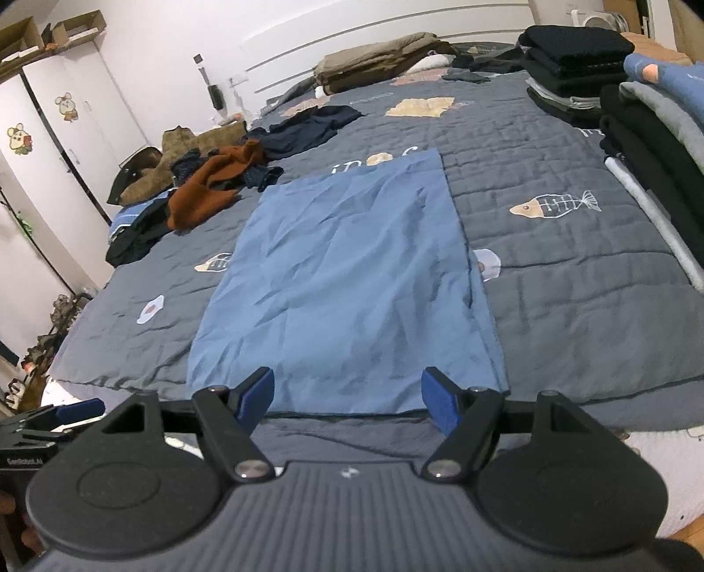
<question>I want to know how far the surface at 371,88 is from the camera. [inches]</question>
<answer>48.6 inches.</answer>
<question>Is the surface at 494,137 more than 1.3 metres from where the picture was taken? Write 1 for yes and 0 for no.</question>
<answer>0</answer>
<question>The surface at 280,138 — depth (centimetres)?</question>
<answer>91.9 centimetres.</answer>
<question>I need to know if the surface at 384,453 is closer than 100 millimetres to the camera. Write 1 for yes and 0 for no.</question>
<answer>0</answer>
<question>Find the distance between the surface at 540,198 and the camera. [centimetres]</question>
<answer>39.6 centimetres.</answer>
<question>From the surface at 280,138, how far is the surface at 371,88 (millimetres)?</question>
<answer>615 millimetres.</answer>
